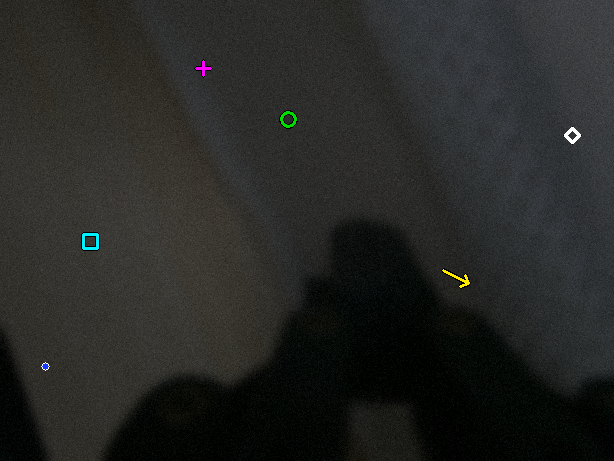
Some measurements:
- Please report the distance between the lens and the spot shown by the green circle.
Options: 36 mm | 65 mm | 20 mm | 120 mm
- 120 mm
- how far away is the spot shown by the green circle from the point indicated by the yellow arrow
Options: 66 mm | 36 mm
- 66 mm
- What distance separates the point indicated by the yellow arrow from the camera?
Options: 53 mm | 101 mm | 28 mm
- 101 mm
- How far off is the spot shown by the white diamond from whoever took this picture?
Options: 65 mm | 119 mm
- 119 mm
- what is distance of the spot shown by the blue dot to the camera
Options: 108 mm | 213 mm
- 108 mm
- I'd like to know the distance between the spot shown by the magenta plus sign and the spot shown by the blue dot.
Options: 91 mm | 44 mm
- 91 mm
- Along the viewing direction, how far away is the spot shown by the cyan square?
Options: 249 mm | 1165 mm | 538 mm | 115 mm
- 115 mm
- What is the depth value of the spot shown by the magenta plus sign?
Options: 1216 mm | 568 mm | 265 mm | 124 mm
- 124 mm
